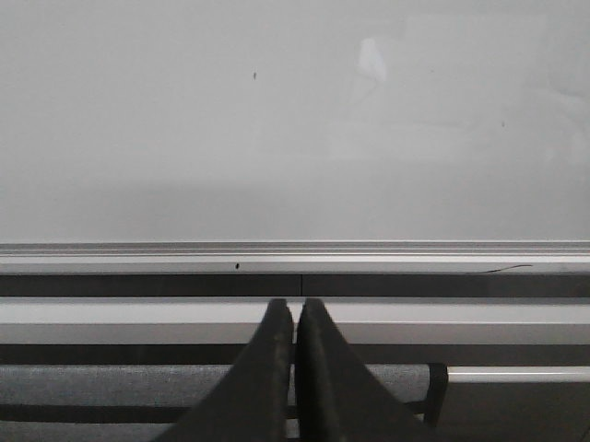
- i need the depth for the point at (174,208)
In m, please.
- Around 0.292m.
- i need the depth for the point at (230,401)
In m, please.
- Around 0.069m.
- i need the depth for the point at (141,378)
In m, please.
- Around 0.286m.
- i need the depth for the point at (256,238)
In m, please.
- Around 0.304m.
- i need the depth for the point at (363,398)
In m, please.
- Around 0.071m.
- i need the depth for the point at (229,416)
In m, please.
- Around 0.065m.
